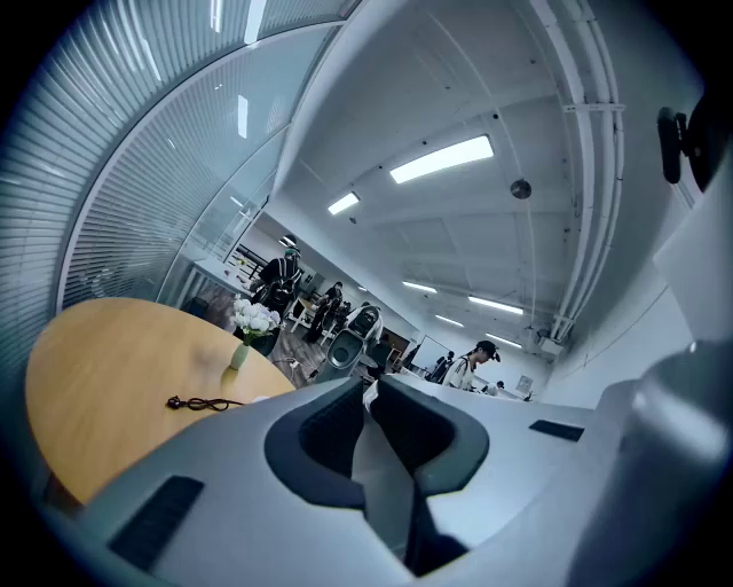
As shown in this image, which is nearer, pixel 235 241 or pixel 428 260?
pixel 235 241

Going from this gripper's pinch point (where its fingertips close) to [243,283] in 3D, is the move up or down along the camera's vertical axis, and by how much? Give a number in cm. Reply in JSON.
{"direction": "up", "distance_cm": 16.5}

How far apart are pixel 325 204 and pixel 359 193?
40.91 inches

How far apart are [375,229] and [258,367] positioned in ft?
15.102

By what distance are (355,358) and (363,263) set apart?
3.790 metres

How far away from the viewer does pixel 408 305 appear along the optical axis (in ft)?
18.287

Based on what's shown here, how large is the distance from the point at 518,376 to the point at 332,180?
7679 millimetres

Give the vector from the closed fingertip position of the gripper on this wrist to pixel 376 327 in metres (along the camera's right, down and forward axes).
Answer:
(0.086, 0.344, 1.852)

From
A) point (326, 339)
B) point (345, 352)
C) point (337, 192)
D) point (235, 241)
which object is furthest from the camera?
point (326, 339)

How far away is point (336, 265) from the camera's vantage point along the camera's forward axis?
4.743 m

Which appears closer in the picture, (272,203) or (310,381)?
(310,381)

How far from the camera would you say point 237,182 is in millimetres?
1161

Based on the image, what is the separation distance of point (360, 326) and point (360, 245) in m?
3.470

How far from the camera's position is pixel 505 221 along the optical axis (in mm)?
2151

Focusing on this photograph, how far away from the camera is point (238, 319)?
0.526 metres

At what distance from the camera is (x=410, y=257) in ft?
16.407

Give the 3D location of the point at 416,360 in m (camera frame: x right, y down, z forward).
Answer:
(1.218, 1.712, 4.117)

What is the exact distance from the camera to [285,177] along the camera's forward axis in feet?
9.064

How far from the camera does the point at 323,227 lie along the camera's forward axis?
432.5 cm

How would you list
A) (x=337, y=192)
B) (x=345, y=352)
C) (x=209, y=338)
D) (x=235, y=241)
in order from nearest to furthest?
1. (x=209, y=338)
2. (x=345, y=352)
3. (x=235, y=241)
4. (x=337, y=192)

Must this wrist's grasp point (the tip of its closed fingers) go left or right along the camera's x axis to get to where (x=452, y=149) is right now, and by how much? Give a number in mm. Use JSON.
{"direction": "right", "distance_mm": 699}

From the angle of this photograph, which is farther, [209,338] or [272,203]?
[272,203]

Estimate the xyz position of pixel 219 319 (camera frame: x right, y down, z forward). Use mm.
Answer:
(-2226, 397, 2111)

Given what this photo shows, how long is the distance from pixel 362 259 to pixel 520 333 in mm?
5596

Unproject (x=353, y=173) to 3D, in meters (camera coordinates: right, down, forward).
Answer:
(-0.277, -2.249, 2.882)

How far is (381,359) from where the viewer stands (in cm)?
337.8

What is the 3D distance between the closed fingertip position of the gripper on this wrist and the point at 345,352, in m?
1.846
